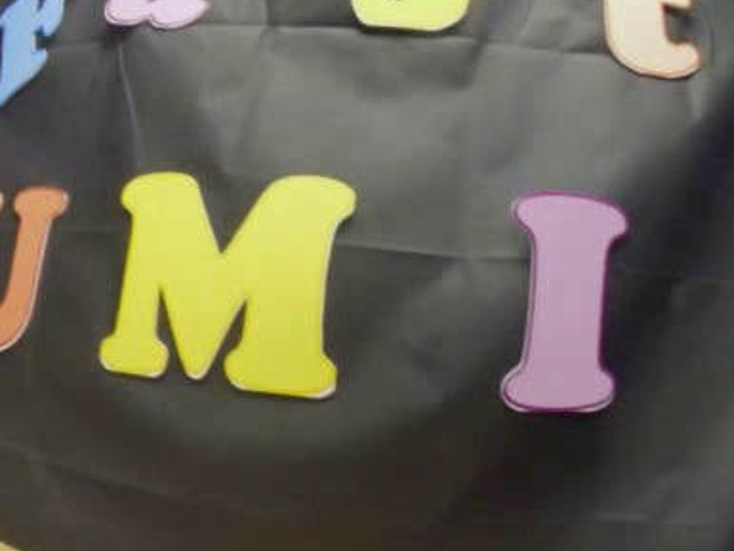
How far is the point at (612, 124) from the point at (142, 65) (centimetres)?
80.6cm.
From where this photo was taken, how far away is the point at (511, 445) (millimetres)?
739mm.
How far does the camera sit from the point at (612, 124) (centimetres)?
84.0cm.
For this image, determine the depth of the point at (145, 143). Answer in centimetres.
91.6cm.
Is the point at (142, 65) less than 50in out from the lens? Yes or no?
Yes.
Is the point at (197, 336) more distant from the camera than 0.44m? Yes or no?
Yes.
